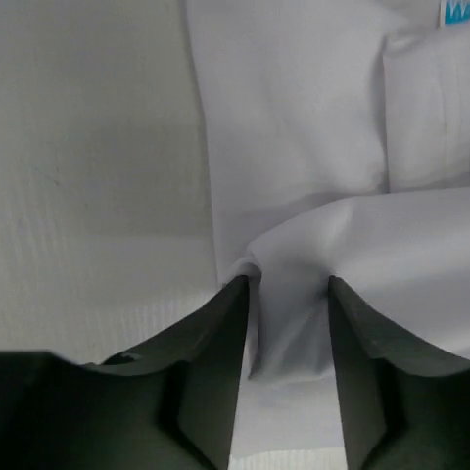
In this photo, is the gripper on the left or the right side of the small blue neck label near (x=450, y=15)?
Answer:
left
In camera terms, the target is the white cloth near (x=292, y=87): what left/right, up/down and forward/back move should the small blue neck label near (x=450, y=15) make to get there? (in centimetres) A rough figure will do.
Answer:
left 7 / down 4 / back 1
